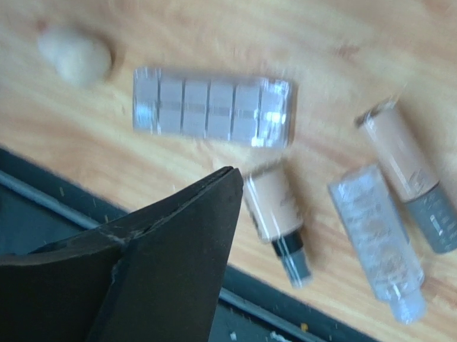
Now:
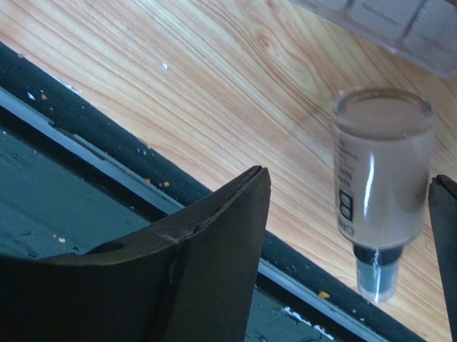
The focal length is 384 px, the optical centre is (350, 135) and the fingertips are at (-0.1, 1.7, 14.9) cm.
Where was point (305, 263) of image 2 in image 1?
[281, 300]
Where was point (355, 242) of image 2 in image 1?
[267, 239]
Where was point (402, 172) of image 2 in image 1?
[271, 191]
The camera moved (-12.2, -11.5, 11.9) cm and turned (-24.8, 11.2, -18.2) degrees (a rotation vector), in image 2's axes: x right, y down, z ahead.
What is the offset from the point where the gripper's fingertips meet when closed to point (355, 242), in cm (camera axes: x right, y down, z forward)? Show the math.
Same point in image 1: (267, 239)
Lens distortion: small
With the camera's turn undone = (267, 239) rotated by (24.8, -11.2, 18.2) degrees = (181, 27)
Parallax in y = 27 - 242 = -215 px
Pixels from centre = 27 - 135 = -108 px
Depth = (focal length * move down - pixels from centre * move ahead) / parallax = (384 * (-11.5) - (-108) * 11.9) / (-215) = (-4416 - (-1285.2)) / (-215) = -3130.8 / (-215) = 14.6 cm
Right of the camera = (x - centre x) * depth / focal length = (355 - 350) * 14.6 / 384 = 0.2 cm
Down from the camera = (y - centre y) * depth / focal length = (242 - 135) * 14.6 / 384 = 4.1 cm
Offset = (right, down, depth) - fingertips = (0.2, 4.1, 14.6) - (-0.1, 1.7, 14.9) = (0.3, 2.4, -0.3) cm
Would closing now pinch that exact spot? maybe
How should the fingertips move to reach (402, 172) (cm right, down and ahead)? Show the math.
Same point in image 1: (271, 191)
Lens distortion: small
With the camera's turn undone = (271, 191) rotated by (24.8, -11.2, 18.2) degrees = (195, -23)
Parallax in x = 195 - 402 = -207 px
Pixels from centre = 195 - 350 = -155 px
Depth = (focal length * move right - pixels from centre * move ahead) / parallax = (384 * (-12.2) - (-155) * 11.9) / (-207) = (-4684.8 - (-1844.5)) / (-207) = -2840.3 / (-207) = 13.7 cm
Right of the camera = (x - centre x) * depth / focal length = (402 - 350) * 13.7 / 384 = 1.9 cm
Down from the camera = (y - centre y) * depth / focal length = (172 - 135) * 13.7 / 384 = 1.3 cm
Offset = (right, down, depth) - fingertips = (1.9, 1.3, 13.7) - (-0.1, 1.7, 14.9) = (2.0, -0.4, -1.2) cm
Would closing now pinch that exact spot? maybe
